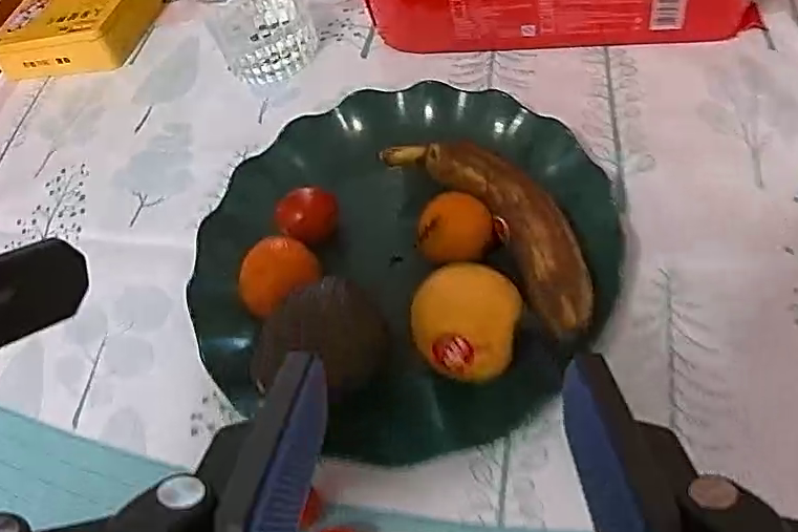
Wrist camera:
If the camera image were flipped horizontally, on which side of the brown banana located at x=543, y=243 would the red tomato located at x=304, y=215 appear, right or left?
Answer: right
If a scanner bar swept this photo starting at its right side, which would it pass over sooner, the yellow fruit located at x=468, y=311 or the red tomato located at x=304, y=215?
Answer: the yellow fruit
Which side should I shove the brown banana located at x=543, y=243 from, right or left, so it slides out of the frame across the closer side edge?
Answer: left
